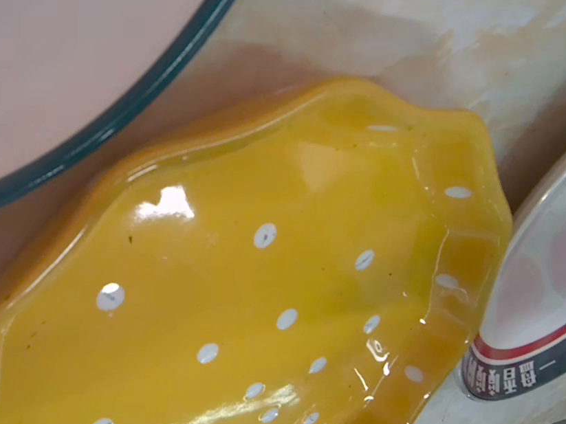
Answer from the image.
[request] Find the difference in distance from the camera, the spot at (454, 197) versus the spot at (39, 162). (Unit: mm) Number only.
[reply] 74
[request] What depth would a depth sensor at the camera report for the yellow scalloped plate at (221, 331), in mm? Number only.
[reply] 150
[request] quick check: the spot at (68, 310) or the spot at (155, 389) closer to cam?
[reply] spot at (68, 310)
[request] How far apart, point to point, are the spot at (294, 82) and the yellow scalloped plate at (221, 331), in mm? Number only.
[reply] 75
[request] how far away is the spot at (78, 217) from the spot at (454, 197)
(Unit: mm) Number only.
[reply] 120
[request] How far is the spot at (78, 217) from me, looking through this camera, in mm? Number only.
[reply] 98
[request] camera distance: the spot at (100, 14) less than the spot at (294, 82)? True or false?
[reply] True.
